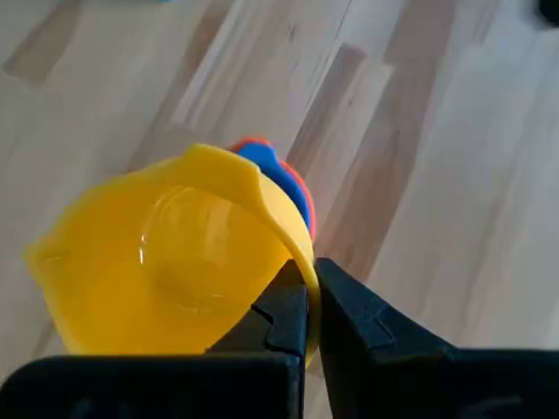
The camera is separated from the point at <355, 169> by 27.7 centimeters.
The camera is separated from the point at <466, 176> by 28.2 centimeters.
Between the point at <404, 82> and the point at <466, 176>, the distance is 8.5 centimeters.
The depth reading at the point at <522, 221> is 27.9 centimeters.
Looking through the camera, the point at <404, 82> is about 29.0 centimeters away.
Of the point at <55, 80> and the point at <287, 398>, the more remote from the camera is the point at <55, 80>.
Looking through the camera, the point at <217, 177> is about 10.2 centimeters away.
